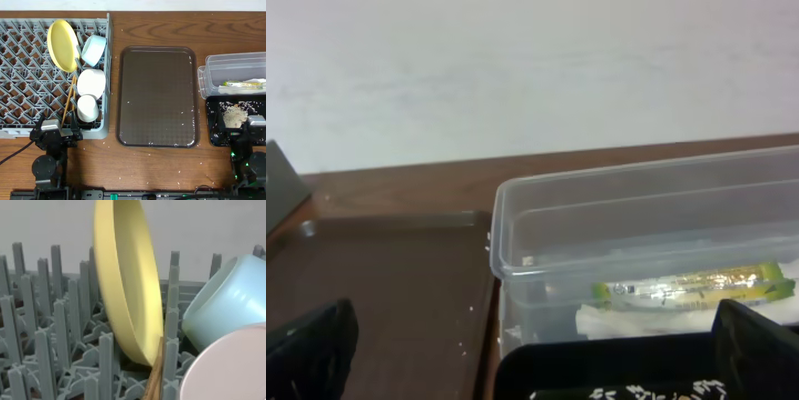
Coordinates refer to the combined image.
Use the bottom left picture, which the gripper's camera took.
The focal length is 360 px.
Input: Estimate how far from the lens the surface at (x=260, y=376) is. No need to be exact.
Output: 0.22 m.
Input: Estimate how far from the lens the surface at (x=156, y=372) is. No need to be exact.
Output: 0.31 m.
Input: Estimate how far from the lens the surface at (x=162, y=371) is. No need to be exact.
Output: 0.32 m.
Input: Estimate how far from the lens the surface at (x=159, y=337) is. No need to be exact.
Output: 0.38 m.
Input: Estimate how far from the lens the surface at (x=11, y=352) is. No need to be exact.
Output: 0.37 m.
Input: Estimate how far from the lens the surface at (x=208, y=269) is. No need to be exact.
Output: 0.61 m.
